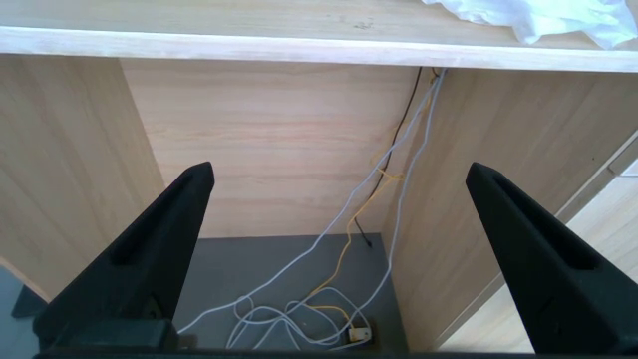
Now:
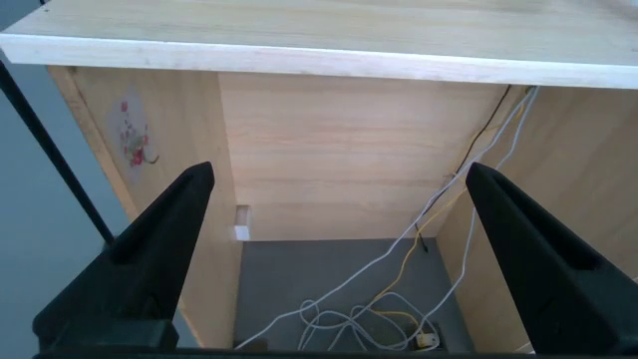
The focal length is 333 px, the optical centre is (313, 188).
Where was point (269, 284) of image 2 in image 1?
[207, 278]
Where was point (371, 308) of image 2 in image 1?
[306, 303]
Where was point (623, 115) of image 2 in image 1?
[499, 103]
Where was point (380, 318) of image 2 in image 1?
[314, 313]
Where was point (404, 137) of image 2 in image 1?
[324, 130]
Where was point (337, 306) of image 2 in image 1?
[272, 302]
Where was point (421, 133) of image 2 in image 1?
[340, 126]
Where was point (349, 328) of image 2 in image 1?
[281, 323]
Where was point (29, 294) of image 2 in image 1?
out of view
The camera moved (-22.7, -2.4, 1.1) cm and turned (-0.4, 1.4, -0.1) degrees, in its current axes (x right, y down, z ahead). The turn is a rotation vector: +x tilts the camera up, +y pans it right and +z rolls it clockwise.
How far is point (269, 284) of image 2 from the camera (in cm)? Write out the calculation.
Match in image 1: (207, 278)
Lens distortion: small
Without the rotation = (207, 278) rotated by (0.4, -1.4, 0.1) degrees = (198, 276)
Parallax in x = 198 − 269 = -71 px
Pixels from centre = 198 − 313 = -115 px
Depth = (focal length × move right − pixels from centre × move ahead) / parallax = (333 × (-22.7) − (-115) × 1.1) / (-71) = (-7559.1 − (-126.5)) / (-71) = -7432.6 / (-71) = 104.7 cm
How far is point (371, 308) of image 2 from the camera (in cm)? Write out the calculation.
Match in image 1: (306, 303)
Lens distortion: small
Without the rotation = (306, 303) rotated by (0.4, -1.4, 0.1) degrees = (298, 300)
Parallax in x = 298 − 371 = -73 px
Pixels from centre = 298 − 313 = -15 px
Depth = (focal length × move right − pixels from centre × move ahead) / parallax = (333 × (-22.7) − (-15) × 1.1) / (-73) = (-7559.1 − (-16.5)) / (-73) = -7542.6 / (-73) = 103.3 cm
